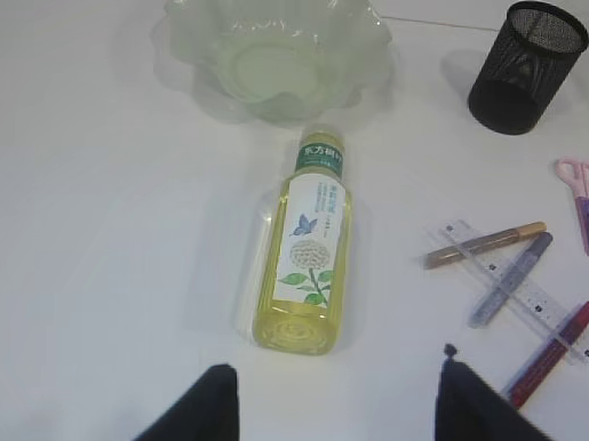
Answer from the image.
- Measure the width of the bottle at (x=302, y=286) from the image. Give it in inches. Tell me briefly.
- It's about 2.3 inches across.
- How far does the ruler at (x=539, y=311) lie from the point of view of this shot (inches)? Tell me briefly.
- About 18.3 inches.
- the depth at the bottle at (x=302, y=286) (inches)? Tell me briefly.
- It's roughly 14.9 inches from the lens.
